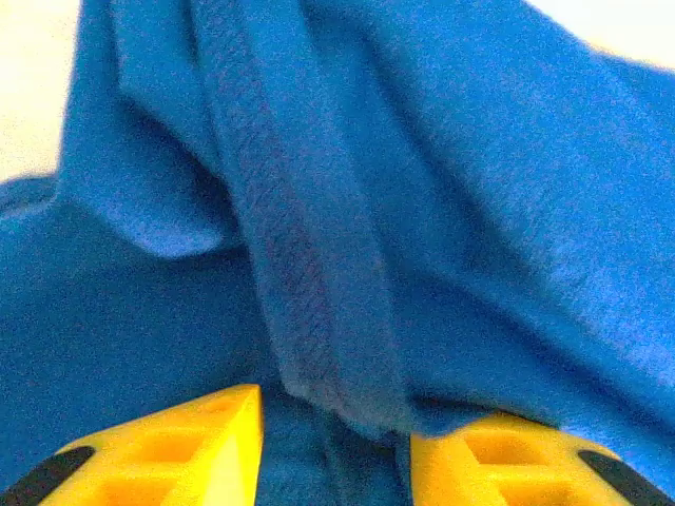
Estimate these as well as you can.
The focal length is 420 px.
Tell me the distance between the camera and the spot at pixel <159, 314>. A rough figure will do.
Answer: 91 mm
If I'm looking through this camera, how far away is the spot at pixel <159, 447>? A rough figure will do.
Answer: 72 mm
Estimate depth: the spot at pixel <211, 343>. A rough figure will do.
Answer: 90 mm
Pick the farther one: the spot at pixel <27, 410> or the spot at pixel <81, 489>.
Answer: The spot at pixel <27, 410>
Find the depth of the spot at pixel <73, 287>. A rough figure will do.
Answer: 90 mm
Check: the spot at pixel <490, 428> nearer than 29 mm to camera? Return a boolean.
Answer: False
